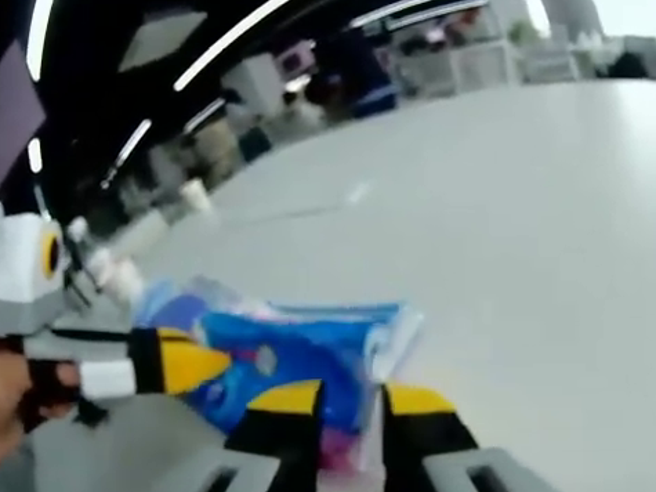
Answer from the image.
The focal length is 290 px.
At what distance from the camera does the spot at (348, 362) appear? Looking through the camera, the spot at (348, 362) is about 130 mm away.
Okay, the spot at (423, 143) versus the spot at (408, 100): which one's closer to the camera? Of the spot at (423, 143) and the spot at (408, 100), the shallower in depth is the spot at (423, 143).
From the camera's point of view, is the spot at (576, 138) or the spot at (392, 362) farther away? Of the spot at (392, 362) and the spot at (576, 138), the one with the larger depth is the spot at (576, 138).
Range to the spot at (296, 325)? The range from the camera to the spot at (296, 325) is 160 mm.
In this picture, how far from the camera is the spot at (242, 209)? From where the picture was taken, the spot at (242, 209) is about 578 mm away.
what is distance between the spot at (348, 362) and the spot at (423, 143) The distance from the spot at (348, 362) to the spot at (423, 143) is 413 mm.
